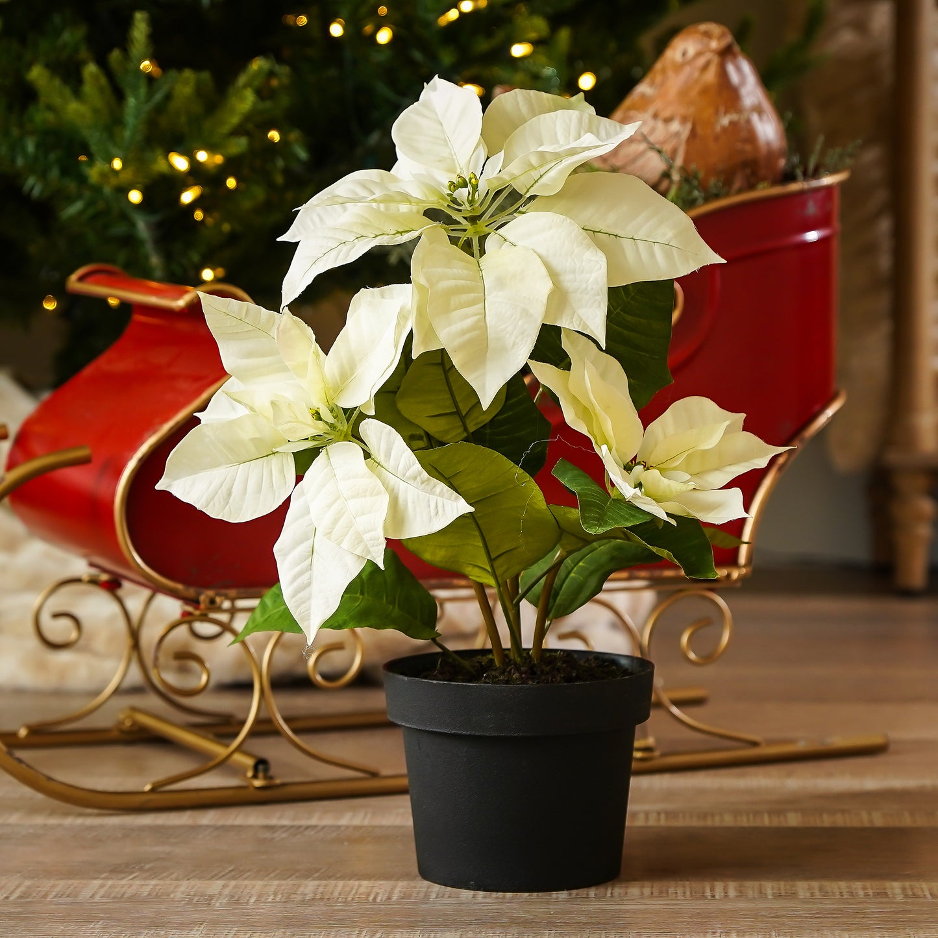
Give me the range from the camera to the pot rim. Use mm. 909 millimeters
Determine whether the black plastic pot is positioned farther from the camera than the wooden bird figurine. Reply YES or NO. NO
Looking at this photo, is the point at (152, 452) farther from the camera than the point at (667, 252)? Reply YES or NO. YES
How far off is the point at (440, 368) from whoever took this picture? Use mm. 898 millimeters
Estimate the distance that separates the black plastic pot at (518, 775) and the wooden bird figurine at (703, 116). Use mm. 488 millimeters
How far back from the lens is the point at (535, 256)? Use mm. 839 millimeters
